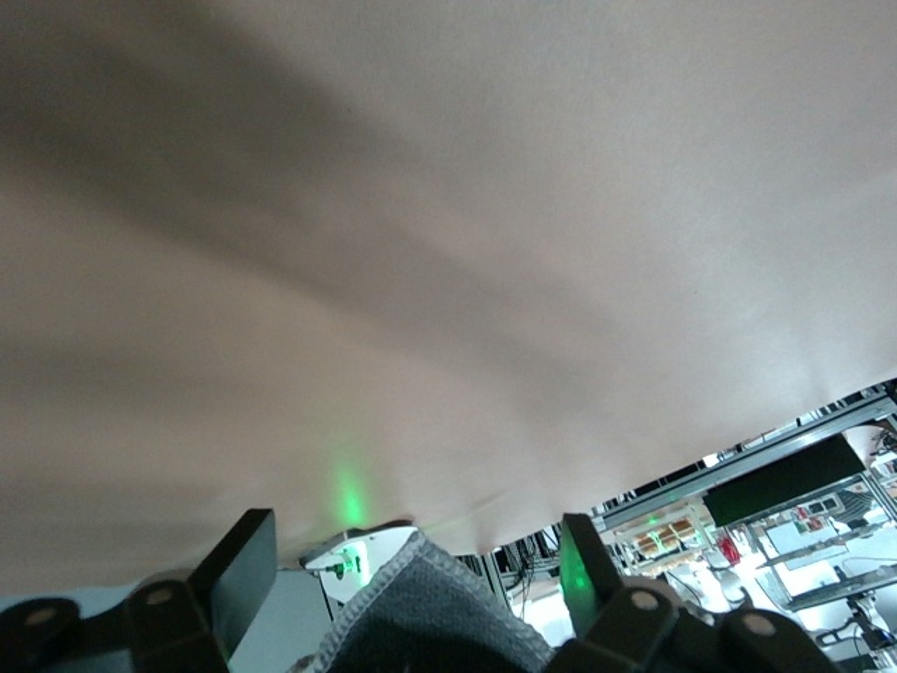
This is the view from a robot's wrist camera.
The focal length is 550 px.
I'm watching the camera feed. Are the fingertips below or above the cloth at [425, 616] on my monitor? above
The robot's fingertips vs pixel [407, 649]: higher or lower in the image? higher
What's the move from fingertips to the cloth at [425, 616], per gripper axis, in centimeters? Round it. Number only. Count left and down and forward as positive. [+0, +2, -1]
